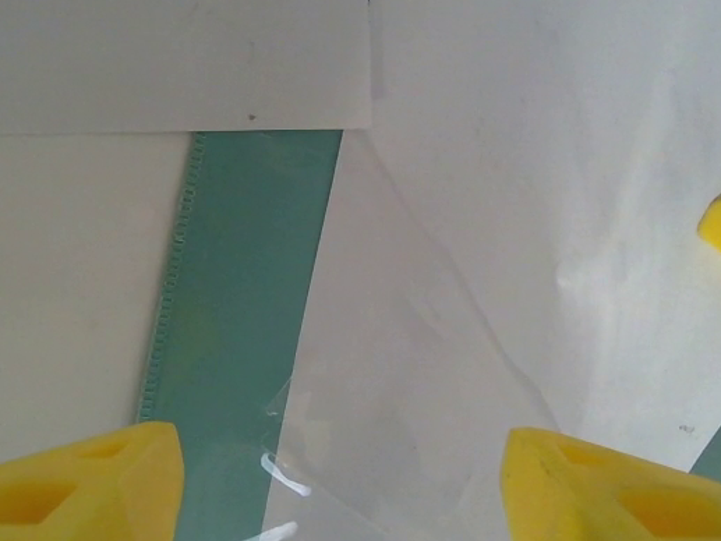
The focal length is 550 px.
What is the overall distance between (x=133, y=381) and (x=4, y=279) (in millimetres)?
36

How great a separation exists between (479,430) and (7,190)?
0.17 metres

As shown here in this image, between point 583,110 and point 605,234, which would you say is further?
point 605,234

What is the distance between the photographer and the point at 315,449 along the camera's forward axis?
0.533 ft

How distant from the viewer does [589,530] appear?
0.06 metres

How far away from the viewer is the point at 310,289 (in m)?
0.15

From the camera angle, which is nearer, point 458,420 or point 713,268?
point 458,420

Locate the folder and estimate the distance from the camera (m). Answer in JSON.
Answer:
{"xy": [243, 272], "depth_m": 0.140}

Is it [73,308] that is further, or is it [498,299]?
[498,299]

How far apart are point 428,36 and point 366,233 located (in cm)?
6.2

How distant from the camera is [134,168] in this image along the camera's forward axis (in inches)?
4.77

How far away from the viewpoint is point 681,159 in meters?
0.27

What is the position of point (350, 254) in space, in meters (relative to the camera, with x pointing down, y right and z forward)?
(-0.005, -0.003, 0.160)

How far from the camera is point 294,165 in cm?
14.5

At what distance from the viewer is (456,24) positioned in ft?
0.56

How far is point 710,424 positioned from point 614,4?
0.853 feet

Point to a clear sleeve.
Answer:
(410, 413)

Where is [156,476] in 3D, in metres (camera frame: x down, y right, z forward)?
(0.032, -0.031, 0.082)

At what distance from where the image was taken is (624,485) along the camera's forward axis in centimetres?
7.1
